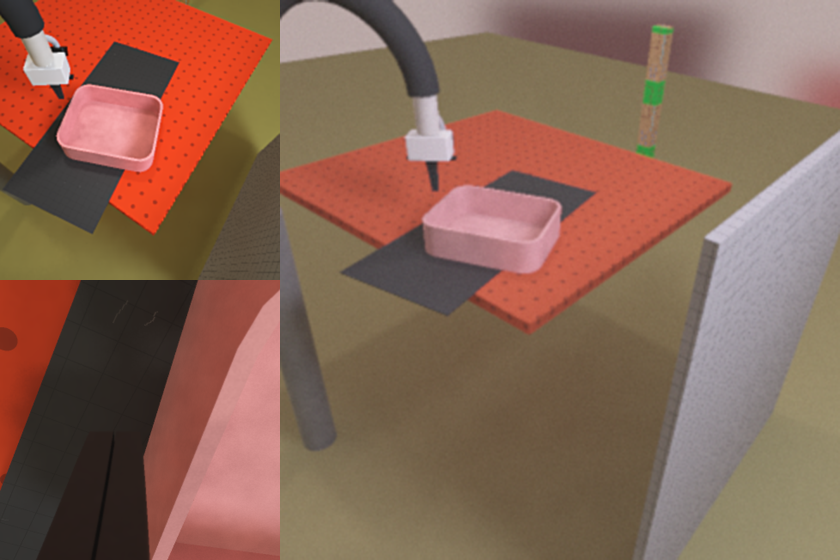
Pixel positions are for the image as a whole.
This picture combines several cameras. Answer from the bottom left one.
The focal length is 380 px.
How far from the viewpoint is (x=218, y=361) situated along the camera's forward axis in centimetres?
10.5

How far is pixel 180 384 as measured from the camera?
14.5 centimetres

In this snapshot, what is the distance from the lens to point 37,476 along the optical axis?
20.9 centimetres

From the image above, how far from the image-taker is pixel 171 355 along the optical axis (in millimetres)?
166

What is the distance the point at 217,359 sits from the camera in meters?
0.11

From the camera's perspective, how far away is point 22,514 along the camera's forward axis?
0.23 meters

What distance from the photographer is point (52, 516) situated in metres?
0.23

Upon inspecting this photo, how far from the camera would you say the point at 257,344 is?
9.1 cm

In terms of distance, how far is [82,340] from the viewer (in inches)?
6.36
